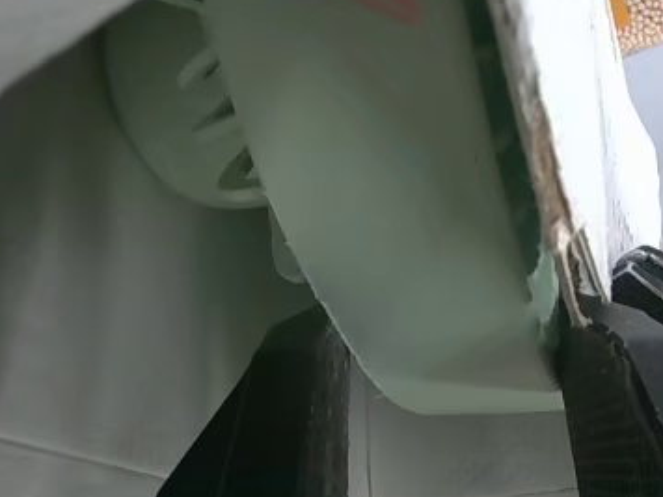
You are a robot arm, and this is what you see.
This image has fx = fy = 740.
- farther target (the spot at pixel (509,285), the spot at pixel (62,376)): the spot at pixel (62,376)
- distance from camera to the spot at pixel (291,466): 2.6 inches
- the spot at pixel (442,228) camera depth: 3.0 inches
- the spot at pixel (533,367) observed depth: 3.5 inches
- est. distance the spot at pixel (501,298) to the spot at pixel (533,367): 0.6 inches
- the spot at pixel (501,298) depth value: 3.1 inches
